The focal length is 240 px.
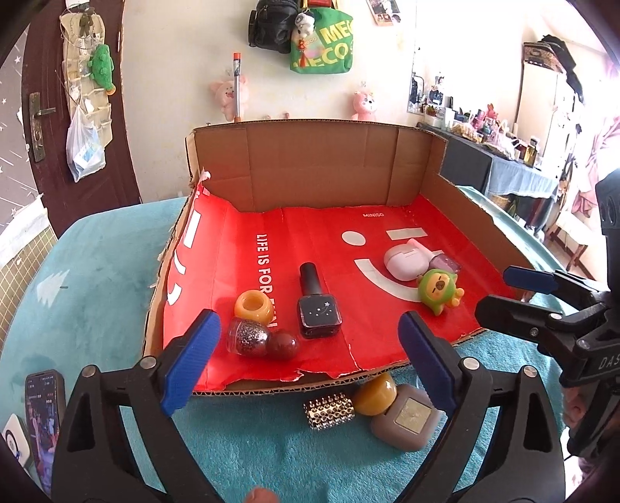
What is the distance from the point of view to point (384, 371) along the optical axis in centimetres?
13.6

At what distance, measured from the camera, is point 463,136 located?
1156 millimetres

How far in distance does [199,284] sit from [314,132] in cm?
23.0

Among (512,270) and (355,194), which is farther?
(355,194)

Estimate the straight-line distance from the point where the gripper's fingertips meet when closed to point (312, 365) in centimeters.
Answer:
6.9

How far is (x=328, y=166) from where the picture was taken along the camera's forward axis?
323 mm

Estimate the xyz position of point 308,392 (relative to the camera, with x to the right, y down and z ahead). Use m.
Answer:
(0.000, 0.113, 0.160)

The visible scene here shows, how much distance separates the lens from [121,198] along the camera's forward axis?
3.367 ft

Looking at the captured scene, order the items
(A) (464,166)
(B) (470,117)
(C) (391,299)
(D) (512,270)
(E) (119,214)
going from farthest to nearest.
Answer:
(B) (470,117) > (A) (464,166) > (E) (119,214) > (C) (391,299) > (D) (512,270)

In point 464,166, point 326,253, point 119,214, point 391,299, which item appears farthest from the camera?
point 464,166

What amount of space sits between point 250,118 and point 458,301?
1.316m

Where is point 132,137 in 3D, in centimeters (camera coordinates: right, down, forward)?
(-104.3, -65.4, 102.7)

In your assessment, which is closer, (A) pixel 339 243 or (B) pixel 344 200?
(A) pixel 339 243

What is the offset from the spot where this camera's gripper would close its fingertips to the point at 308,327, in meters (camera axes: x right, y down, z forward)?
(0.000, 0.030, 0.053)

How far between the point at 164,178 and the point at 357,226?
1.390 metres

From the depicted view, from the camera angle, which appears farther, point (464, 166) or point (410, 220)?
point (464, 166)

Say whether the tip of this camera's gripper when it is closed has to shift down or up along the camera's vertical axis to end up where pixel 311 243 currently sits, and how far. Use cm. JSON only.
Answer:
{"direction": "up", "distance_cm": 3.9}

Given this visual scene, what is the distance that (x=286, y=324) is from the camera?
0.206 metres

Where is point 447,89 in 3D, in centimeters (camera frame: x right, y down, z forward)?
(98.6, -111.3, 120.6)

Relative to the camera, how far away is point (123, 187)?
41.04 inches

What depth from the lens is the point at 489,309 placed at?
99 millimetres

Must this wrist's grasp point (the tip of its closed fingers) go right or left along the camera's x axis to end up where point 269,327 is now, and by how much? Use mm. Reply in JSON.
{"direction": "left", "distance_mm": 34}

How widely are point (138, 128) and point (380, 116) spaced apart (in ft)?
4.843

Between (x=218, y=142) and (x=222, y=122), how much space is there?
109.1 cm

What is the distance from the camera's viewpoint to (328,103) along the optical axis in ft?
3.926

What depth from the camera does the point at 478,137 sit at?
1.144 meters

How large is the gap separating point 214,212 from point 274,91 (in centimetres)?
113.5
